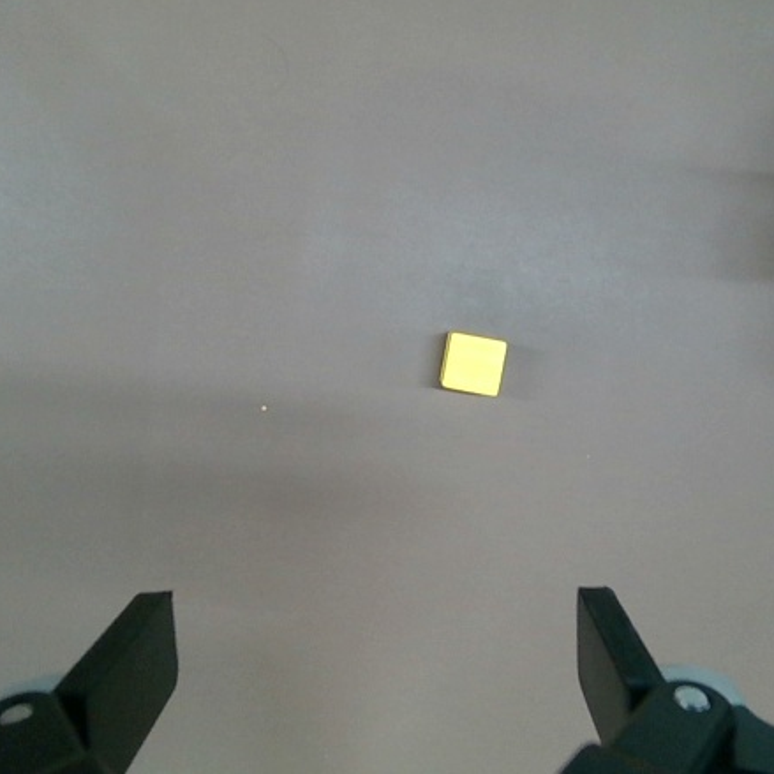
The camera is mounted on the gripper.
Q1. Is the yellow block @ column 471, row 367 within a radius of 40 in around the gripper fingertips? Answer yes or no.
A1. Yes.

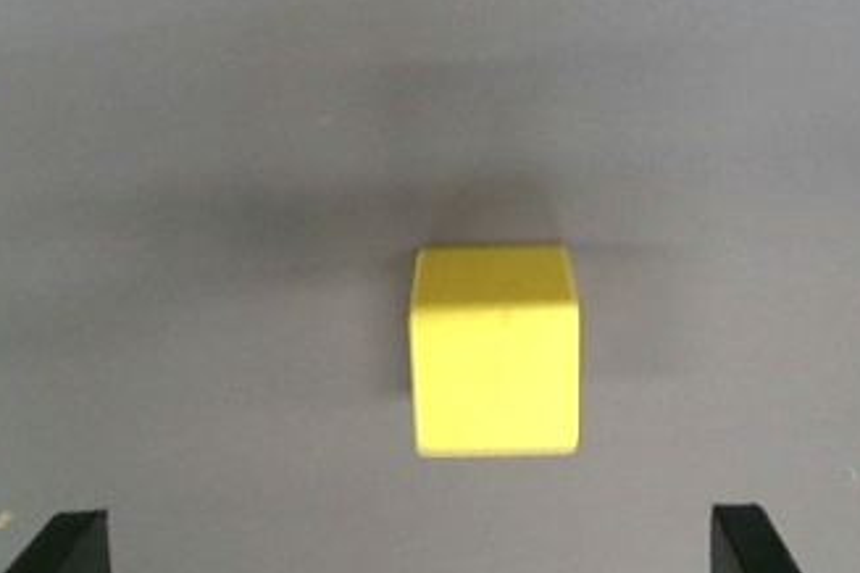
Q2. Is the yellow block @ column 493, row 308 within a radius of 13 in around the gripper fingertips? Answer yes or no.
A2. Yes.

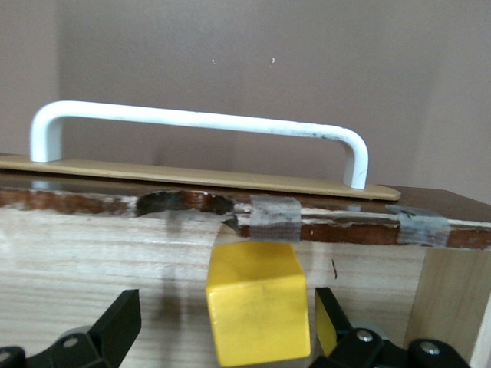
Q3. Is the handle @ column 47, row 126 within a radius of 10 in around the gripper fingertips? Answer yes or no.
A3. Yes.

